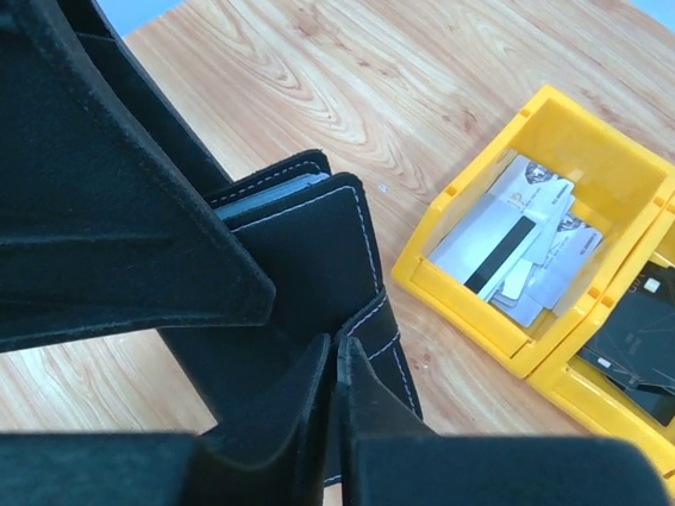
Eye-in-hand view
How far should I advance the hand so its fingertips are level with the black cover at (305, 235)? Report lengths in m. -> 0.017
